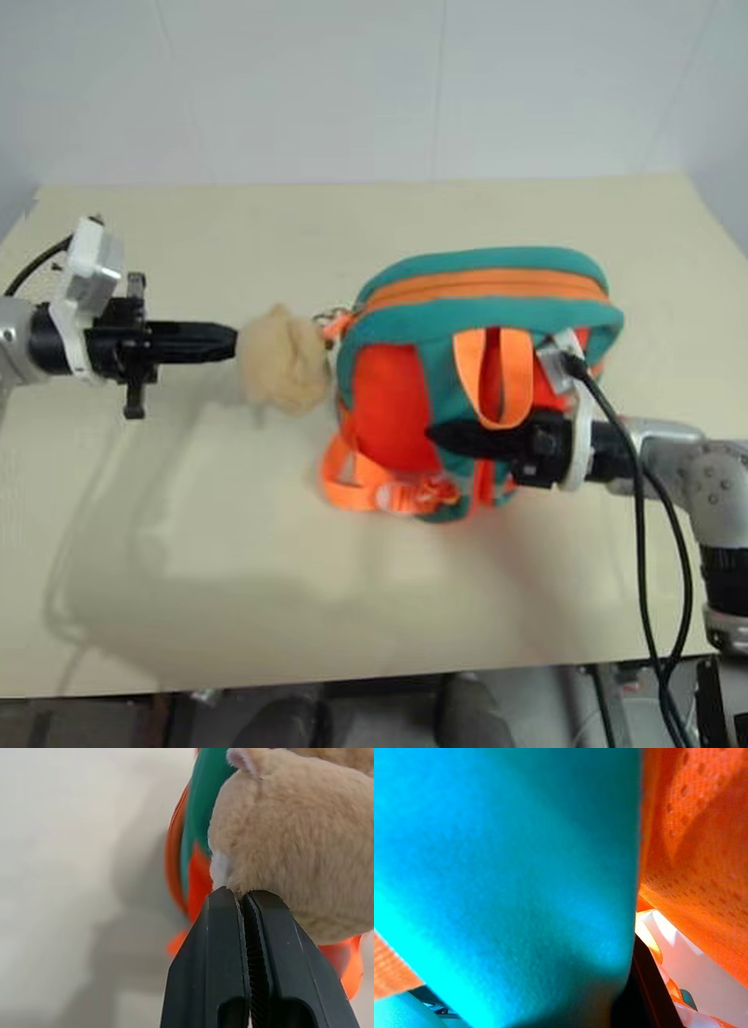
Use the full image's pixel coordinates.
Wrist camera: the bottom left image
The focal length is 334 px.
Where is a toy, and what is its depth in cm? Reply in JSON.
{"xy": [324, 845], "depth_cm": 9.5}
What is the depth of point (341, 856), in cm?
9.5
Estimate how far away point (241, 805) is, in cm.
9.9
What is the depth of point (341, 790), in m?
0.099
